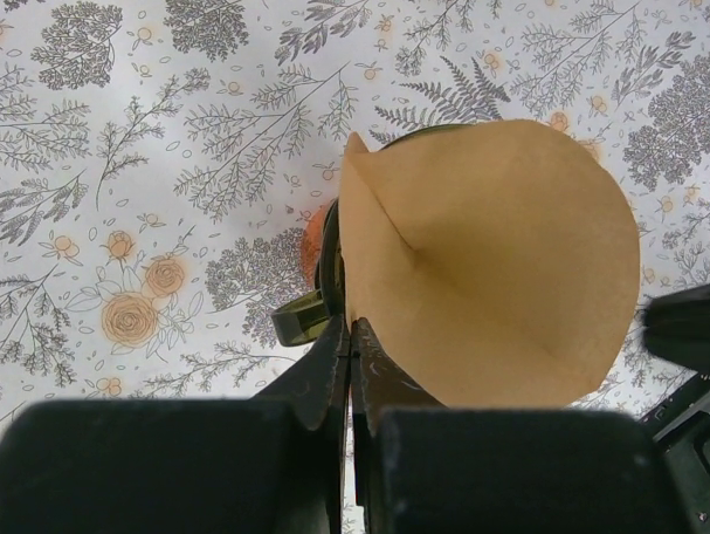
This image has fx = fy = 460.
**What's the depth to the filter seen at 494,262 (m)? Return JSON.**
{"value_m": 0.190}

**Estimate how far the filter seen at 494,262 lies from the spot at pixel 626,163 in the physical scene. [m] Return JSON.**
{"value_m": 0.310}

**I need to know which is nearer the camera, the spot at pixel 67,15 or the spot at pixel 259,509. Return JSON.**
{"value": "spot at pixel 259,509"}

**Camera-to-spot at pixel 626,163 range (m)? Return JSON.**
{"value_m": 0.415}

